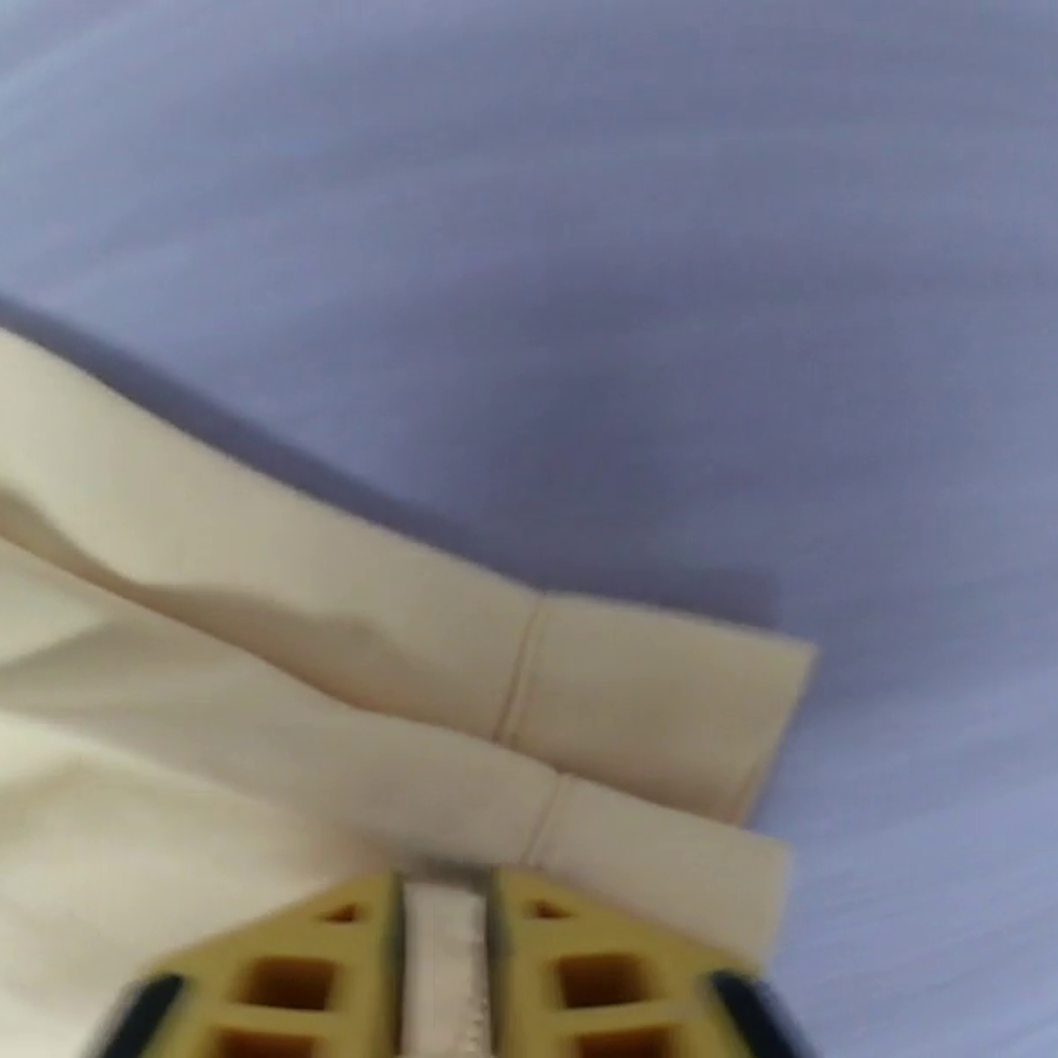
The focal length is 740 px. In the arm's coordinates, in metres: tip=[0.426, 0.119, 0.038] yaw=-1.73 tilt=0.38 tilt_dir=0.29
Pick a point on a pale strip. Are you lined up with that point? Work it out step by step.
Pale strip: at (444, 966)
Going straight down, the gripper lands at: (482, 881)
Gap right in the image: about -0.005 m
Gap up in the image: about -0.014 m
Image right, in the arm's axes = (cos(yaw), sin(yaw)) = (cos(-1.73), sin(-1.73)) = (-0.159, -0.987)
Image up, in the arm's axes = (-sin(yaw), cos(yaw)) = (0.987, -0.159)
Move = gap right * image right + gap up * image up = -0.005 * (-0.159, -0.987) + (-0.014) * (0.987, -0.159) = (-0.013, 0.007) m
Goal = tip + move = (0.426, 0.119) + (-0.013, 0.007) = (0.413, 0.126) m
Distance to move = sqrt((-0.013)^2 + 0.007^2) = 0.015 m
Lined up (within 0.02 m)? 0.015 < 0.02, so yes
